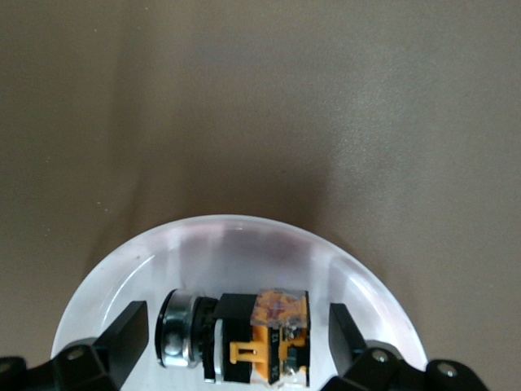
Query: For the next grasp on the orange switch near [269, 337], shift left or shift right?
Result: Right.
